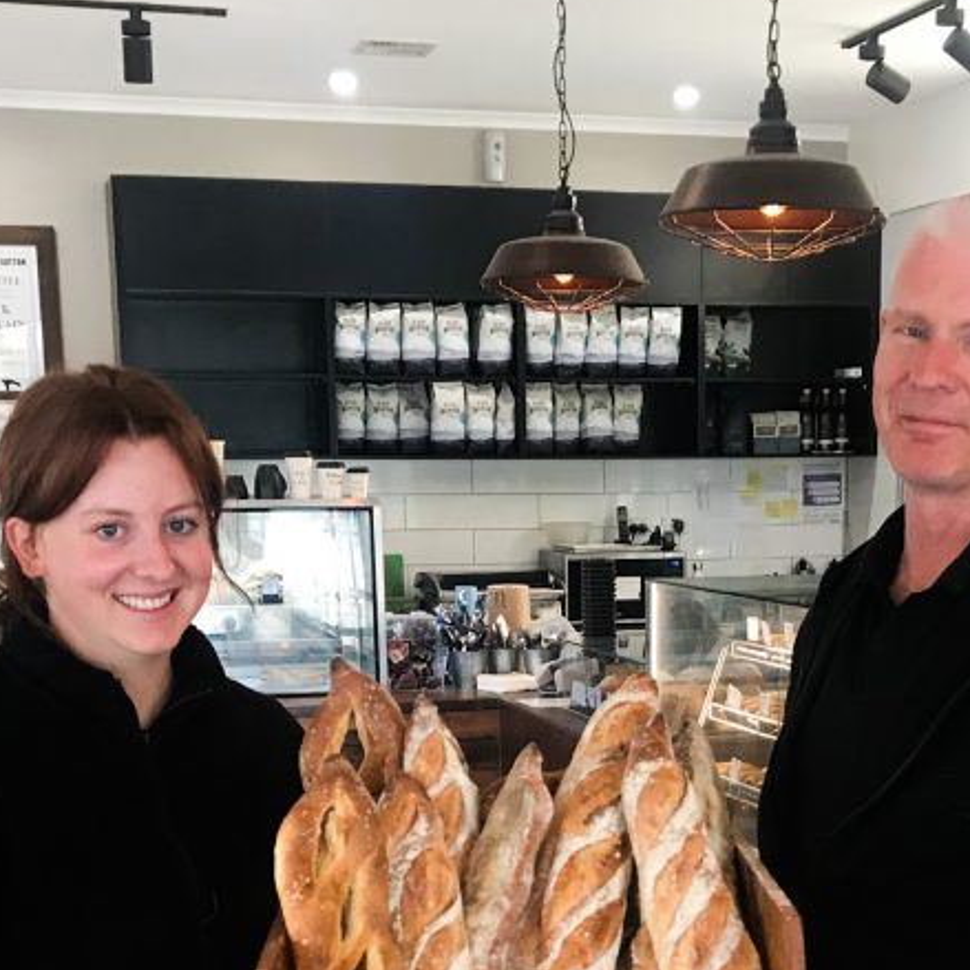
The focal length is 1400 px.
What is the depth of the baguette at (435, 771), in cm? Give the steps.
Edge pixels: (422, 697), (460, 866)
True size ~ 13.4 cm
Size in the image = sqrt((460 - 422)**2 + (866 - 697)**2) = 173 px
Distance = focal length * true size / size in the image = 1400 * 13.4 / 173 = 108.4 cm
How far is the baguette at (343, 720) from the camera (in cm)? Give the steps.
Edge pixels: (333, 661), (313, 780)
True size ~ 9.6 cm
Size in the image = sqrt((333 - 313)**2 + (780 - 661)**2) = 121 px
Distance = focal length * true size / size in the image = 1400 * 9.6 / 121 = 111.1 cm
